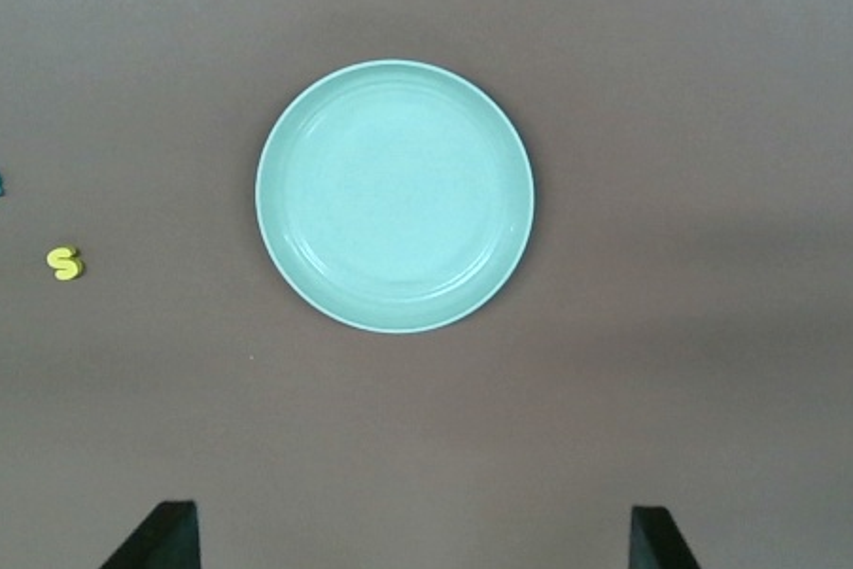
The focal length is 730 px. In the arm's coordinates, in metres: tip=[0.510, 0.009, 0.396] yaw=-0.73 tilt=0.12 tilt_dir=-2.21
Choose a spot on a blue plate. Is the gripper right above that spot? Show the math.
Blue plate: pixel (396, 176)
Where the gripper would land: (443, 210)
Error right in the picture ≈ -0.034 m
Error up in the picture ≈ 0.026 m
Picture right, in the arm's axes = (cos(yaw), sin(yaw)) = (cos(-0.73), sin(-0.73)) = (0.745, -0.667)
Picture up, in the arm's axes = (-sin(yaw), cos(yaw)) = (0.667, 0.745)
Move = error right * picture right + error up * picture up = -0.034 * (0.745, -0.667) + 0.026 * (0.667, 0.745) = (-0.008, 0.042) m
New position = tip + move = (0.510, 0.009) + (-0.008, 0.042) = (0.502, 0.051) m
Distance to move = sqrt((-0.008)^2 + 0.042^2) = 0.043 m
Lined up (within 0.02 m)? 0.043 >= 0.02, so no
